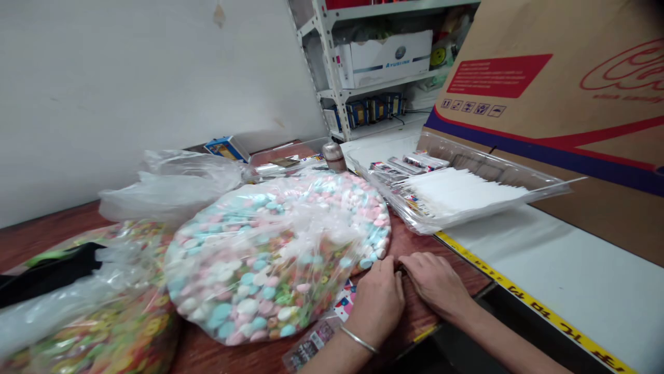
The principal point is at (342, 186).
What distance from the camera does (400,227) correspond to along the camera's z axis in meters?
0.43

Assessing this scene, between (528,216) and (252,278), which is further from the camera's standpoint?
(528,216)

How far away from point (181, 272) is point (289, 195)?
0.28m

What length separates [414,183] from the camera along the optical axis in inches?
19.95

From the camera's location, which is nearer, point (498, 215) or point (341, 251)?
point (341, 251)

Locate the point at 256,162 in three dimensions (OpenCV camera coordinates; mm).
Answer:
(-441, -163, 841)

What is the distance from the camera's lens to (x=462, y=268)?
332mm

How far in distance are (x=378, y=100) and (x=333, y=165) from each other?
0.84 meters

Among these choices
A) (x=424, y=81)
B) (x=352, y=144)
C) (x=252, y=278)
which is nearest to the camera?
(x=252, y=278)

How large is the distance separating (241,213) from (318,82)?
3.329 ft

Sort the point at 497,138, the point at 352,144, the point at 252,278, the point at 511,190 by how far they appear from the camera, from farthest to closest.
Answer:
the point at 352,144 > the point at 497,138 > the point at 511,190 > the point at 252,278

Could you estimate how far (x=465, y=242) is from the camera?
377mm

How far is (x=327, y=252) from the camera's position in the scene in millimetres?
354

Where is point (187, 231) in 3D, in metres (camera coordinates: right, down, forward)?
(-0.357, 0.137, 0.375)

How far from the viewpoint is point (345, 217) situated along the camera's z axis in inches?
15.87

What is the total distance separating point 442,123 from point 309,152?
0.63 metres

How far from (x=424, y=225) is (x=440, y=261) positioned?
11.3 centimetres

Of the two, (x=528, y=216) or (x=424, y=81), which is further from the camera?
(x=424, y=81)

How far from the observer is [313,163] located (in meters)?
0.75

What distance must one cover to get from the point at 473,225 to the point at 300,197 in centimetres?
46.1

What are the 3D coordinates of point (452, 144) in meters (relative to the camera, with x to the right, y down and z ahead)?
(0.361, -0.180, 0.534)

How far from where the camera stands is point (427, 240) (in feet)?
1.28

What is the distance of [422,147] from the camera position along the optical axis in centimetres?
64.7
